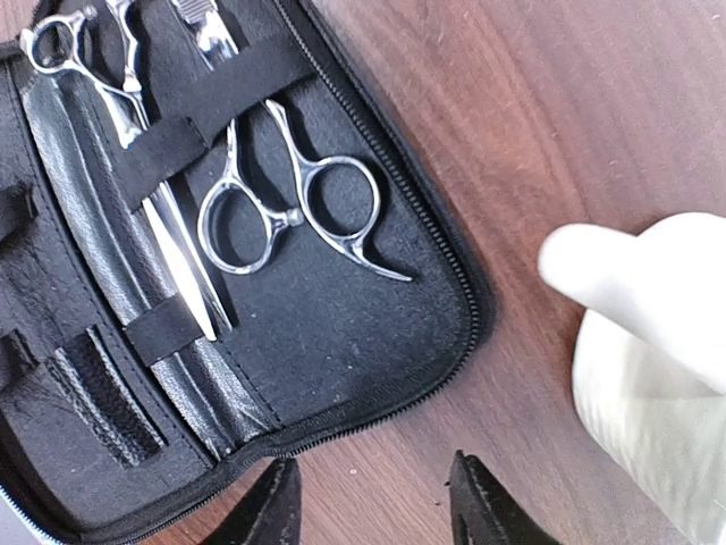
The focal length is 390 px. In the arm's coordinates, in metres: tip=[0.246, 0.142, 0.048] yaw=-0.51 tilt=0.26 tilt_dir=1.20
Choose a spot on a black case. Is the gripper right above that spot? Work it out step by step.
Black case: at (119, 442)
Spot straight below the gripper: (377, 426)
Gap right in the picture ≈ -0.097 m
Gap up in the picture ≈ -0.012 m
Picture right, in the arm's axes = (cos(yaw), sin(yaw)) = (cos(-0.51), sin(-0.51)) = (0.873, -0.488)
Picture up, in the arm's axes = (-sin(yaw), cos(yaw)) = (0.488, 0.873)
Move = gap right × picture right + gap up × picture up = -0.097 × (0.873, -0.488) + (-0.012) × (0.488, 0.873) = (-0.091, 0.037) m
Target = tip + move = (0.246, 0.142) + (-0.091, 0.037) = (0.155, 0.179) m
Distance to move = √((-0.091)² + 0.037²) = 0.098 m
Lined up (within 0.02 m)? 0.098 ≥ 0.02, so no
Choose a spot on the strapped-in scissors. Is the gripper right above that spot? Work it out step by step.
Strapped-in scissors: at (162, 210)
Spot straight below the gripper: (377, 426)
Gap right in the picture ≈ -0.070 m
Gap up in the picture ≈ 0.071 m
Picture right, in the arm's axes = (cos(yaw), sin(yaw)) = (cos(-0.51), sin(-0.51)) = (0.873, -0.488)
Picture up, in the arm's axes = (-sin(yaw), cos(yaw)) = (0.488, 0.873)
Move = gap right × picture right + gap up × picture up = -0.070 × (0.873, -0.488) + 0.071 × (0.488, 0.873) = (-0.026, 0.096) m
Target = tip + move = (0.246, 0.142) + (-0.026, 0.096) = (0.220, 0.238) m
Distance to move = √((-0.026)² + 0.096²) = 0.099 m
Lined up (within 0.02 m)? 0.099 ≥ 0.02, so no
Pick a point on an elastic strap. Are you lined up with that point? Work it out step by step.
Elastic strap: at (270, 65)
Spot straight below the gripper: (377, 426)
Gap right in the picture ≈ -0.029 m
Gap up in the picture ≈ 0.112 m
Picture right, in the arm's axes = (cos(yaw), sin(yaw)) = (cos(-0.51), sin(-0.51)) = (0.873, -0.488)
Picture up, in the arm's axes = (-sin(yaw), cos(yaw)) = (0.488, 0.873)
Move = gap right × picture right + gap up × picture up = -0.029 × (0.873, -0.488) + 0.112 × (0.488, 0.873) = (0.029, 0.112) m
Target = tip + move = (0.246, 0.142) + (0.029, 0.112) = (0.275, 0.254) m
Distance to move = √(0.029² + 0.112²) = 0.116 m
Lined up (within 0.02 m)? 0.116 ≥ 0.02, so no
